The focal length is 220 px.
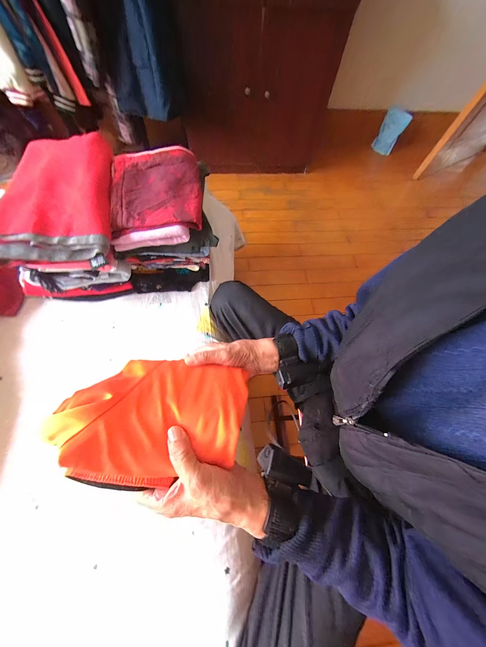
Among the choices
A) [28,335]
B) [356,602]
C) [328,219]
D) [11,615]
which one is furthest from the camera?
[328,219]

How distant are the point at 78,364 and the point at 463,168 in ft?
8.460

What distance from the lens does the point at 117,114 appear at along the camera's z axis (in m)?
1.119

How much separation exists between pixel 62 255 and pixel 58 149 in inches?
10.99

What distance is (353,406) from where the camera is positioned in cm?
23.2

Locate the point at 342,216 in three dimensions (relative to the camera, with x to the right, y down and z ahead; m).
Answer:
(0.607, -0.655, 1.314)

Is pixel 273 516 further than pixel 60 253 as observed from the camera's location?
No

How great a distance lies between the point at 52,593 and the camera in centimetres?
39.2

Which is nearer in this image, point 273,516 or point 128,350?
point 273,516

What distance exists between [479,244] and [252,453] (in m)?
0.533

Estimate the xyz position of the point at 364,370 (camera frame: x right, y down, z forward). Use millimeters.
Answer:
(118, 46, 209)

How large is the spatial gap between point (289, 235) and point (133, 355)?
3.616ft

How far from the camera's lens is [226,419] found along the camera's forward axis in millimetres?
271

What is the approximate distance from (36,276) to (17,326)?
0.581 feet

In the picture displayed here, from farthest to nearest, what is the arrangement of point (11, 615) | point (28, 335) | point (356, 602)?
1. point (28, 335)
2. point (11, 615)
3. point (356, 602)

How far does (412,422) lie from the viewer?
0.711ft

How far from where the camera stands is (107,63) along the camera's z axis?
3.027 feet

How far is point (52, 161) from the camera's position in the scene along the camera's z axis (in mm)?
474

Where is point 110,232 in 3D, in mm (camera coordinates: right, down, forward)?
(-278, -191, 451)

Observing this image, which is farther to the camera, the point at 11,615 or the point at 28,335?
the point at 28,335

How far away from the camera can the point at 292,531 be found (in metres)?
0.238

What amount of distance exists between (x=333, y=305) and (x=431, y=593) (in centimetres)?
97.2

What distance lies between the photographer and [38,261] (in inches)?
16.36
